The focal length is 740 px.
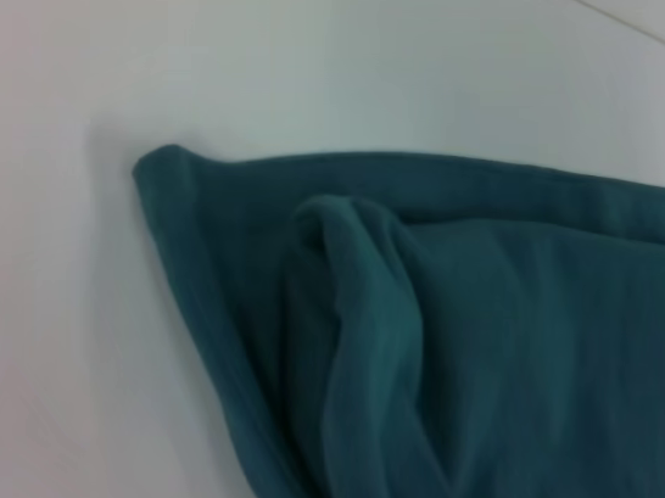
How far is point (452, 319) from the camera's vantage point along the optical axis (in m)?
0.221

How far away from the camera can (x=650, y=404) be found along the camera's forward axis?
0.878 ft

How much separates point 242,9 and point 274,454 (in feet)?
0.467

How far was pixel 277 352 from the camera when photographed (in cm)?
20.8

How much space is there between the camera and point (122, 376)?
19.4 cm

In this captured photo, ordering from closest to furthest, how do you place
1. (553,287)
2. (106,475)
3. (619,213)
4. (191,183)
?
(106,475), (191,183), (553,287), (619,213)

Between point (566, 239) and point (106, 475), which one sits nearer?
point (106, 475)

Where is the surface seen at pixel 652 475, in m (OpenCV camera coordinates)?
(0.110, 0.079, 0.260)

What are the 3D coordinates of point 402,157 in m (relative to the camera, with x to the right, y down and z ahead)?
(0.024, -0.031, 0.255)

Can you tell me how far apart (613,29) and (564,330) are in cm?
15.8

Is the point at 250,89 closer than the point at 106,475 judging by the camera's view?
No

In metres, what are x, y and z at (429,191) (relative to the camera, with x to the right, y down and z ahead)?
(0.033, -0.020, 0.257)

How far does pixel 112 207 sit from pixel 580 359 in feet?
0.528

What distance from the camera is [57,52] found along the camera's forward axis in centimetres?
21.0

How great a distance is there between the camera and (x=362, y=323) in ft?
0.623

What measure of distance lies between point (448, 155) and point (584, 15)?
0.376 feet

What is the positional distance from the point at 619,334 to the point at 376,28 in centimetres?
13.9

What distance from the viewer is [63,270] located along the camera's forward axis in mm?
194

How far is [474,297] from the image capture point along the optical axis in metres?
0.226

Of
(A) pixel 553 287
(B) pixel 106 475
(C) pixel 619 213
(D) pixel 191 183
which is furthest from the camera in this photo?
(C) pixel 619 213

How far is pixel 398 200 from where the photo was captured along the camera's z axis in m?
0.250

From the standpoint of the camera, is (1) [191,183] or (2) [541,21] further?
(2) [541,21]

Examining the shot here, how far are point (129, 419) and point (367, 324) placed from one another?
0.218 feet
